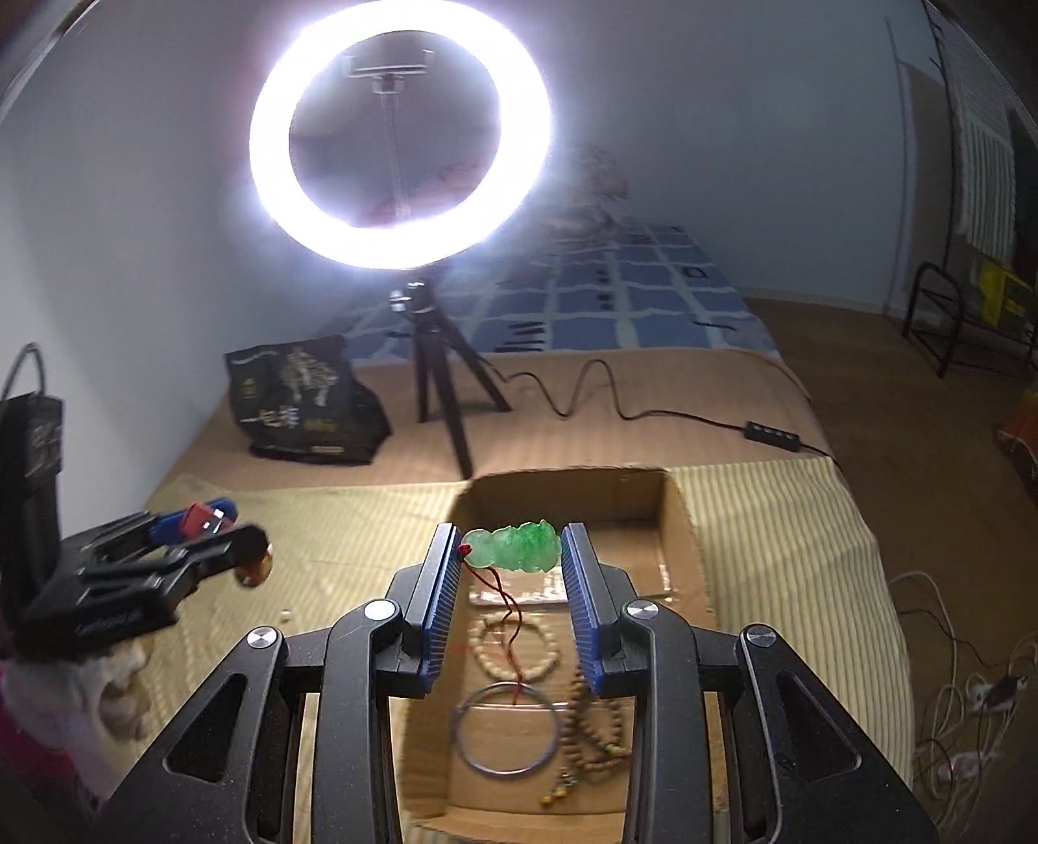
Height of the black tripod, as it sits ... 18 centimetres.
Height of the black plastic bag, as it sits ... 14 centimetres.
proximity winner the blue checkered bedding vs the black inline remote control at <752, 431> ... The black inline remote control.
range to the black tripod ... 38 centimetres.
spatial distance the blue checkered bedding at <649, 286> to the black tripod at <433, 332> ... 60 centimetres.
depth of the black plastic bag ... 45 centimetres.
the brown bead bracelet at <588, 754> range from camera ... 19 centimetres.
